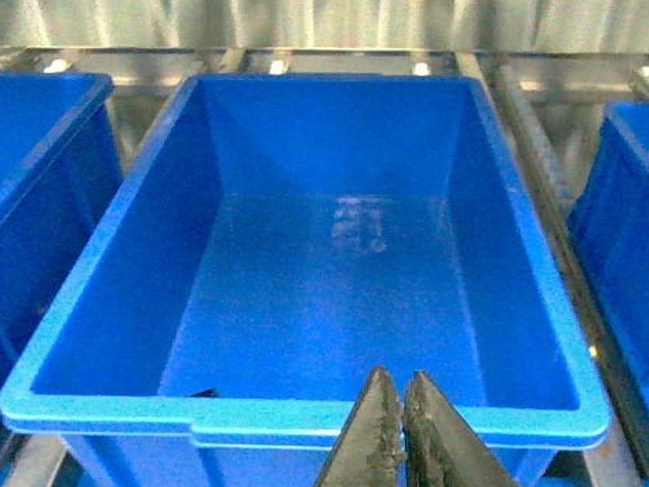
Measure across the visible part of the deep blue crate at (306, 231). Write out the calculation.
Real size ≈ 35.3 cm
Opposite edges: (58, 297), (567, 297)
Size in pixels = 567 - 58 = 509 px
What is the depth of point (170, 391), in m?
0.507
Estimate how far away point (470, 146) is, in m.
0.645
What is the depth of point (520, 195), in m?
0.488
